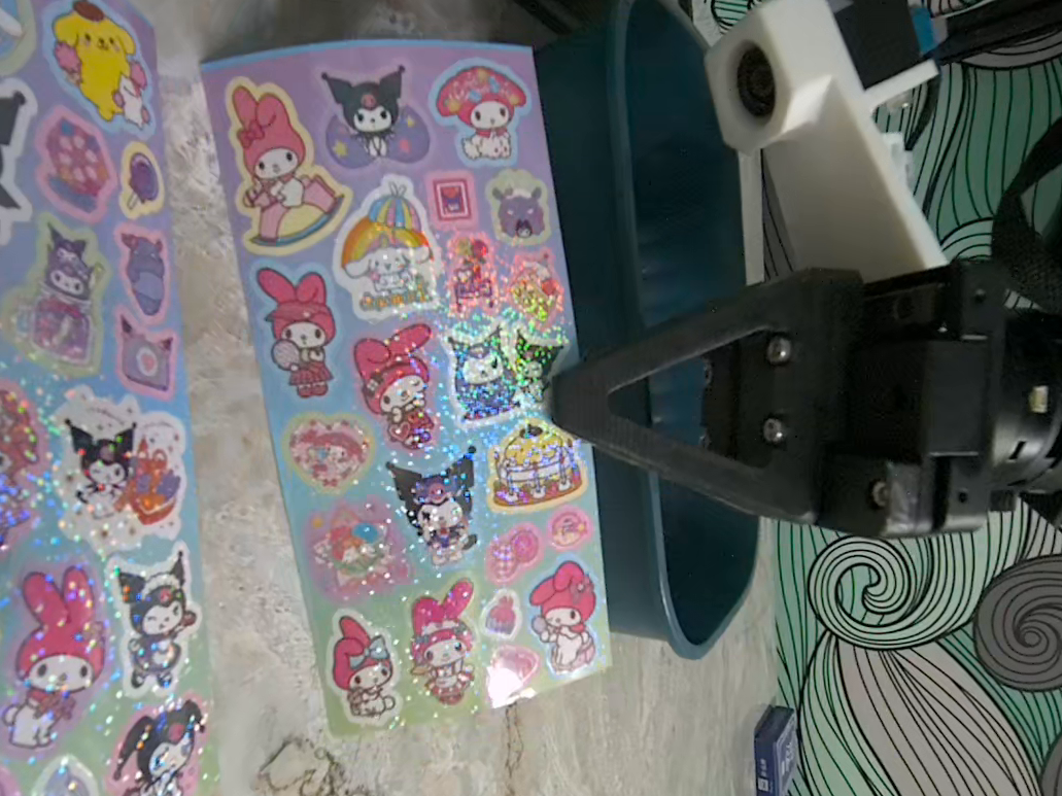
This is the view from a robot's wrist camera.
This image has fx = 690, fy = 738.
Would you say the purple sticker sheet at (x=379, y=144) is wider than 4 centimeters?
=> yes
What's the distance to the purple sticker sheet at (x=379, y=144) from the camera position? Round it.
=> 17 centimeters
